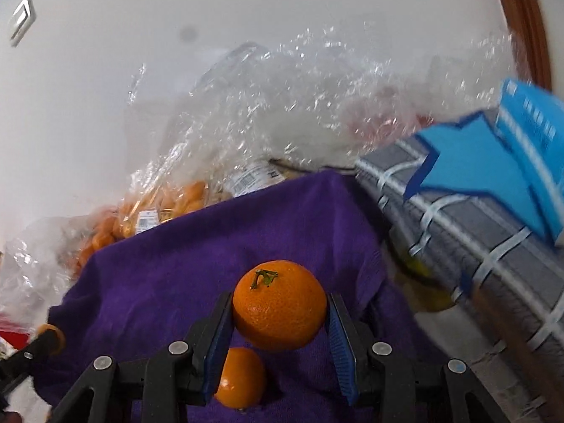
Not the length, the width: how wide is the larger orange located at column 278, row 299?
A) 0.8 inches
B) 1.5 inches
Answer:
B
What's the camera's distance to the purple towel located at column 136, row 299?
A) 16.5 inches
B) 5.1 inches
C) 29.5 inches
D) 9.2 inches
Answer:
D
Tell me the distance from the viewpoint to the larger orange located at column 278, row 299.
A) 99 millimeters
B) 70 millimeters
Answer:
A
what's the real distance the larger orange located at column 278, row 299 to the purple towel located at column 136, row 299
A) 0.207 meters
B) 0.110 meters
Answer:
A
